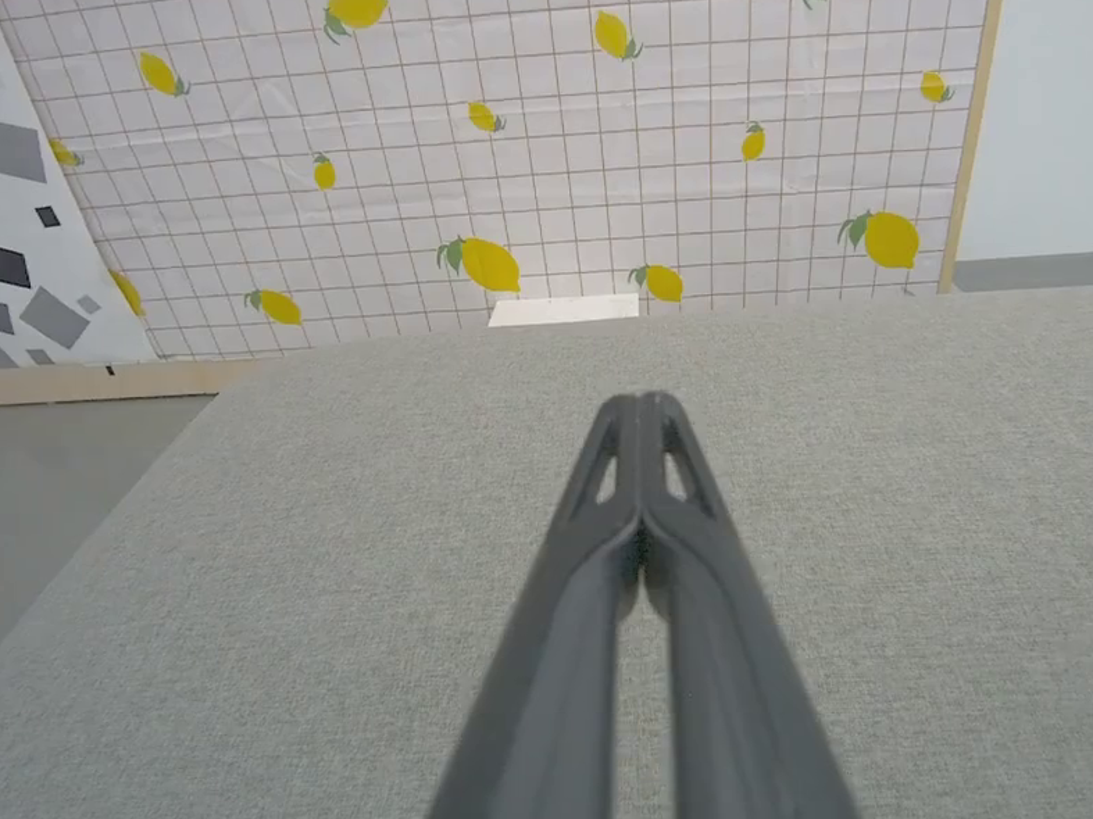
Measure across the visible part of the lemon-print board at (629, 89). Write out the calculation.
True span ~ 125.4 cm
Edges: (54, 141), (978, 58)
Apparent span = sqrt((978 - 54)**2 + (141 - 58)**2) = 928 px
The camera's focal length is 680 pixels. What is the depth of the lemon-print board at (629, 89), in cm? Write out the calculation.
Distance from the camera = focal length * true span / apparent span = 680 * 125.4 / 928 = 91.9 cm
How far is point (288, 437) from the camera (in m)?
0.423
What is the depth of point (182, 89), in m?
0.886
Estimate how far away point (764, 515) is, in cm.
31.6
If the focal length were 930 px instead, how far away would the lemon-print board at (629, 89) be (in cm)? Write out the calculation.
Distance from the camera = focal length * true span / apparent span = 930 * 125.4 / 928 = 125.7 cm
